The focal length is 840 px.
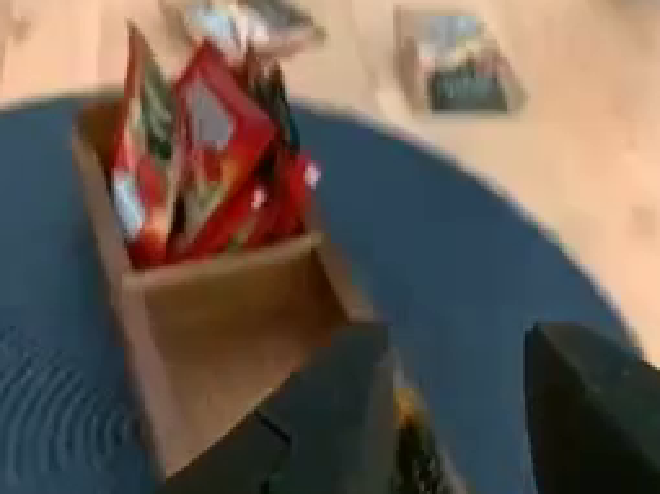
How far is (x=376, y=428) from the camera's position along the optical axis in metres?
0.079

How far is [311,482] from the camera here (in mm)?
63

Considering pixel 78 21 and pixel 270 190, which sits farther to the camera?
pixel 78 21

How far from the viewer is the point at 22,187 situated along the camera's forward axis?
368 millimetres

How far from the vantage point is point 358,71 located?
17.76 inches

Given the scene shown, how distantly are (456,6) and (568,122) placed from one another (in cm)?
11.5

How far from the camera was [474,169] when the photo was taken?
1.339 ft

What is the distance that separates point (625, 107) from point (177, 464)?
32.7 cm

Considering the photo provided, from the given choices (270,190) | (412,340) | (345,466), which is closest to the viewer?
(345,466)

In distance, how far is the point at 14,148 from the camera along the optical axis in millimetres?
383

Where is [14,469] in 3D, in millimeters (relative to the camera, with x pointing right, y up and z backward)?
(-104, -73, -285)

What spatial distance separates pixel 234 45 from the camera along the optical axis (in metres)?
0.454

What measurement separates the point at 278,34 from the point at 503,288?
20.2 centimetres

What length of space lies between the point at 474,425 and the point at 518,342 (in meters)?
0.045

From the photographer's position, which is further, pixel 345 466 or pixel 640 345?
pixel 640 345

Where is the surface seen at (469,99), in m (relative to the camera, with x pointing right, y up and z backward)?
(0.075, 0.079, -0.439)

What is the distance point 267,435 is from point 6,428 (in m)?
0.252

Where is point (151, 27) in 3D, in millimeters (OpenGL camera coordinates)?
(-97, 121, -458)

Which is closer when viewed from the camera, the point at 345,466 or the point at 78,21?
the point at 345,466

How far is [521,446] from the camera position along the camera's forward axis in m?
0.308

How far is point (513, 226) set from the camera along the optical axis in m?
0.381

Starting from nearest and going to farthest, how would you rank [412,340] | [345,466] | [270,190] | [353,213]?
[345,466] < [270,190] < [412,340] < [353,213]

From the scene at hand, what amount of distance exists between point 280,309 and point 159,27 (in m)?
0.222
